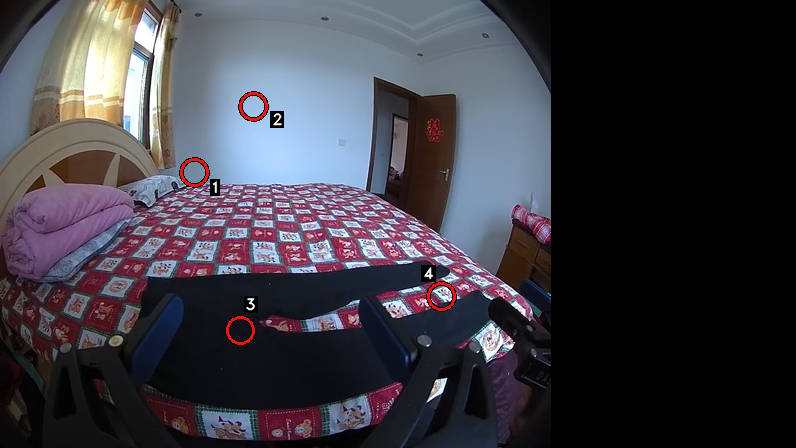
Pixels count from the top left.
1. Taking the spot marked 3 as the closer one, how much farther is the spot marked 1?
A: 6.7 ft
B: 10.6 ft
A: 6.7 ft
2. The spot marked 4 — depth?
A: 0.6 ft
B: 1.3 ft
B: 1.3 ft
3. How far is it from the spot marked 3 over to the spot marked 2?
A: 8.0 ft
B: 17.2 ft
A: 8.0 ft
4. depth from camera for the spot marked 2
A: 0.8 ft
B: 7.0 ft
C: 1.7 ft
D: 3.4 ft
B: 7.0 ft
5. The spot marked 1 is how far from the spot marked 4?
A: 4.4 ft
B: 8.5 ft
B: 8.5 ft
